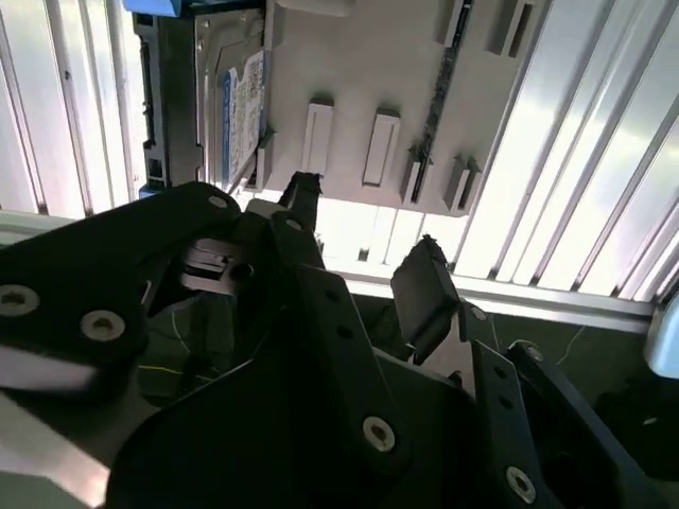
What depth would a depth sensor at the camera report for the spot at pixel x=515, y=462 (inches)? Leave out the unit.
2.7
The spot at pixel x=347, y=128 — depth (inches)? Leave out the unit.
12.0
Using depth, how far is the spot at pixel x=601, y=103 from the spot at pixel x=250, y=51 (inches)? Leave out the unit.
9.8
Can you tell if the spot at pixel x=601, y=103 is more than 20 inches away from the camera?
no
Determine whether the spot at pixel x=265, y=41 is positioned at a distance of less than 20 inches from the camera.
yes
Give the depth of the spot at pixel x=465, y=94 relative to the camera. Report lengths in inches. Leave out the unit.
11.5
